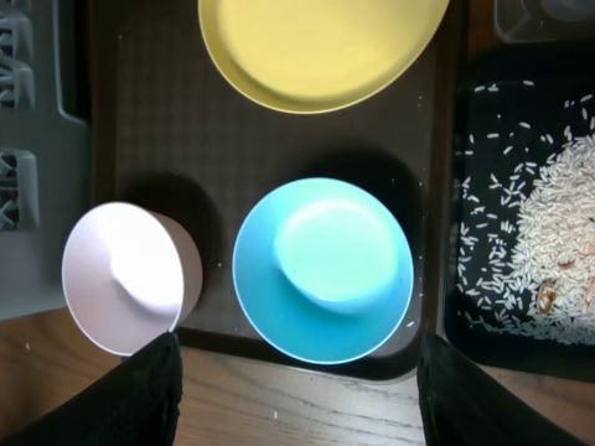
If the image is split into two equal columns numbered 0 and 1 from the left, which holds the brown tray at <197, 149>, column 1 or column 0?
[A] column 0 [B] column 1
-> A
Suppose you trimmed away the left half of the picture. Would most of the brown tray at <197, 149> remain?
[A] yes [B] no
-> B
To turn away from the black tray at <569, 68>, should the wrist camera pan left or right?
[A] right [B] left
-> B
